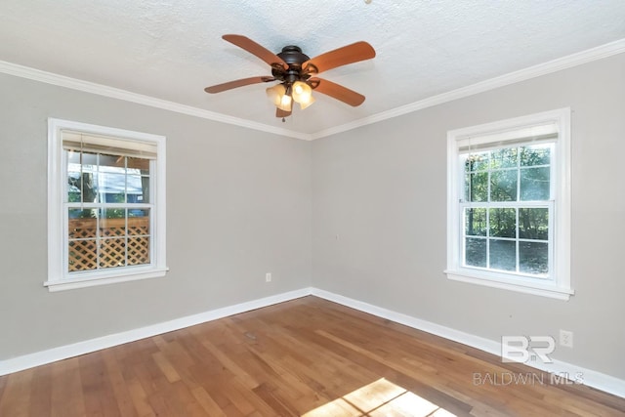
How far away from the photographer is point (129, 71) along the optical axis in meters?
2.50

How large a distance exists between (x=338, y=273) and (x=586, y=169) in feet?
9.51

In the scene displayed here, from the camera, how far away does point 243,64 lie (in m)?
2.35

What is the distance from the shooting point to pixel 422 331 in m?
3.16

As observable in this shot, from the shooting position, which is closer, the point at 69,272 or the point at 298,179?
the point at 69,272

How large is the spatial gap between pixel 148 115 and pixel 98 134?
1.71 ft

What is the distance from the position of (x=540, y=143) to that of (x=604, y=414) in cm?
200

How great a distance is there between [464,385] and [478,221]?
1.51 metres

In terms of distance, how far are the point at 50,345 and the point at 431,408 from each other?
319cm

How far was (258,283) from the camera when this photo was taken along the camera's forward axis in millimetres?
3984

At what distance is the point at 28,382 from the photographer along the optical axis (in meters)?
2.27

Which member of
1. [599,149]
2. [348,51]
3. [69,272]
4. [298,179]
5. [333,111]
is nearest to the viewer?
[348,51]

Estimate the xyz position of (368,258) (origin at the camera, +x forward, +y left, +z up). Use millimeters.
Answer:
(3795, -737, -653)

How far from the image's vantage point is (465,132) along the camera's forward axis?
2887 millimetres

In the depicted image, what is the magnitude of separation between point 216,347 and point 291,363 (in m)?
0.82

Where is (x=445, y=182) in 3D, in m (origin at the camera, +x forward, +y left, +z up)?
(3.04, -1.40, 0.28)

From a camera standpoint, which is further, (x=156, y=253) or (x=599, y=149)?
(x=156, y=253)

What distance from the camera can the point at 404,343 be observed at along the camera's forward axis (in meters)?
2.90

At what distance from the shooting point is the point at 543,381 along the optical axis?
7.38 feet

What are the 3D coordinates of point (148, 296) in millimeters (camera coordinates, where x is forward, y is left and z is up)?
(3102, 1754, -942)

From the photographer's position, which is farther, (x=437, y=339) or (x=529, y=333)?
(x=437, y=339)

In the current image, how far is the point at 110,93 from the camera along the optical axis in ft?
9.36

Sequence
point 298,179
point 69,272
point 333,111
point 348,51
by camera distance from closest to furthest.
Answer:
point 348,51, point 69,272, point 333,111, point 298,179
